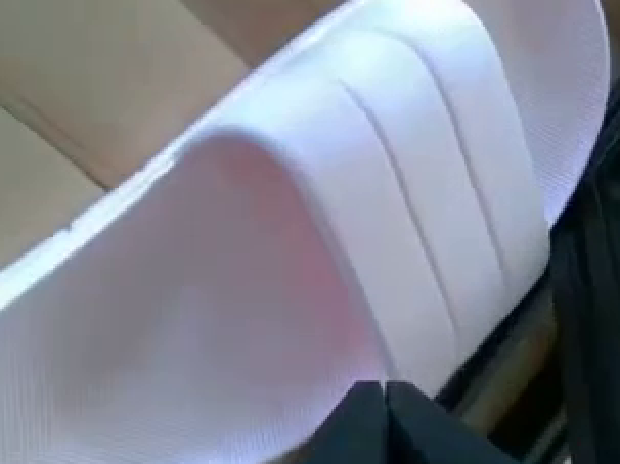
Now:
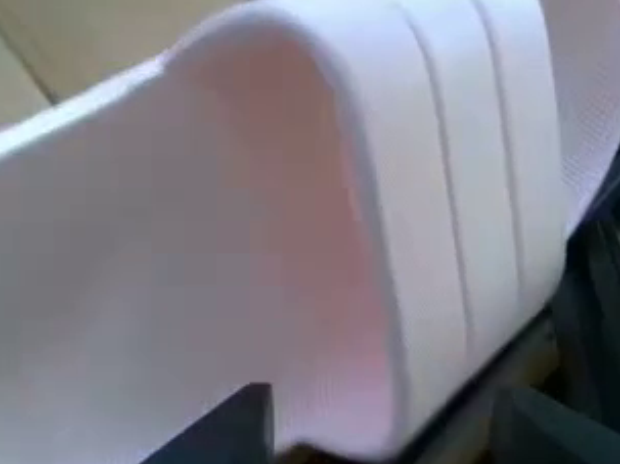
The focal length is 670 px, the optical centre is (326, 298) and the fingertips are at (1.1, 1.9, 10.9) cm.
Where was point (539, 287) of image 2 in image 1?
[524, 270]
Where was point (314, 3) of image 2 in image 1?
[267, 104]
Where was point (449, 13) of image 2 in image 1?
[391, 74]
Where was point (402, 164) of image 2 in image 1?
[363, 216]
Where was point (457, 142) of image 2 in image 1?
[415, 180]
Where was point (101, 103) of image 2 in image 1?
[131, 196]
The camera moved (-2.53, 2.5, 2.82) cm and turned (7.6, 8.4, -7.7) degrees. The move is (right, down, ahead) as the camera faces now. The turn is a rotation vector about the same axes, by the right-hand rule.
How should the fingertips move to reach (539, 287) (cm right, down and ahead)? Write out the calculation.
Same point in image 1: (524, 270)
Lens distortion: small
Without the rotation = (524, 270) rotated by (-7.6, -8.4, 7.7) degrees = (418, 378)
Parallax in x = 418 − 539 = -121 px
Pixels from centre = 418 − 326 = 92 px
Depth = (focal length × move right − pixels from centre × move ahead) ÷ parallax = (670 × (-2.53) − 92 × 2.82) ÷ (-121) = (-1695.1 − 259.44) ÷ (-121) = -1954.54 ÷ (-121) = 16.2 cm
Right of the camera = (x − centre x) × depth ÷ focal length = (539 − 326) × 16.2 ÷ 670 = 5.2 cm
Down from the camera = (y − centre y) × depth ÷ focal length = (287 − 298) × 16.2 ÷ 670 = -0.3 cm
Offset = (right, down, depth) − fingertips = (5.2, -0.3, 16.2) − (1.1, 1.9, 10.9) = (4.1, -2.2, 5.3) cm
Between the fingers? no
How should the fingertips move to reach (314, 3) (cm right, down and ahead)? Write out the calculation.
Same point in image 1: (267, 104)
Lens distortion: small
Without the rotation = (267, 104) rotated by (-7.6, -8.4, 7.7) degrees = (190, 182)
Parallax in y = 182 − 3 = 179 px
Pixels from centre = 182 − 298 = -116 px
Depth = (focal length × move down − pixels from centre × move ahead) ÷ parallax = (670 × 2.5 − (-116) × 2.82) ÷ 179 = (1675 − (-327.12)) ÷ 179 = 2002.12 ÷ 179 = 11.2 cm
Right of the camera = (x − centre x) × depth ÷ focal length = (314 − 326) × 11.2 ÷ 670 = -0.2 cm
Down from the camera = (y − centre y) × depth ÷ focal length = (3 − 298) × 11.2 ÷ 670 = -4.9 cm
Offset = (right, down, depth) − fingertips = (-0.2, -4.9, 11.2) − (1.1, 1.9, 10.9) = (-1.3, -6.8, 0.3) cm
Between the fingers? no
